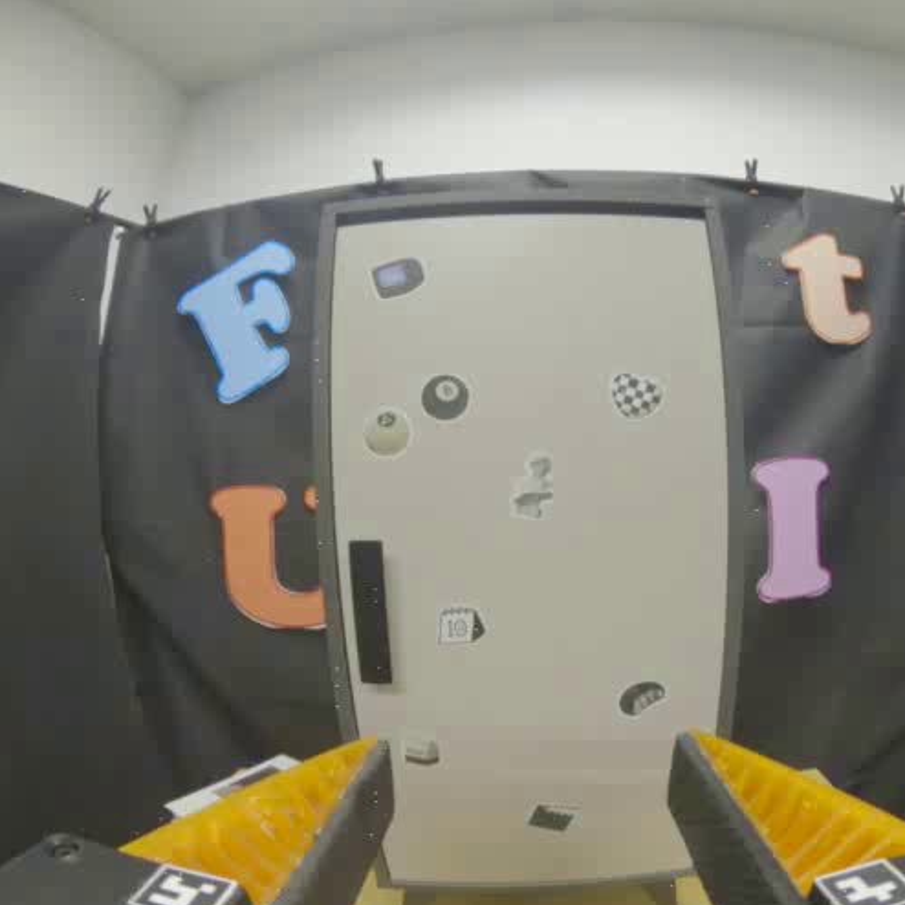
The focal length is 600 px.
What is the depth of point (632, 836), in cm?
57.7
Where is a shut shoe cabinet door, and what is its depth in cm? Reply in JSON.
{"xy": [532, 543], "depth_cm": 53.0}
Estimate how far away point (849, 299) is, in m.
1.036
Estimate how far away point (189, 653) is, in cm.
109.5
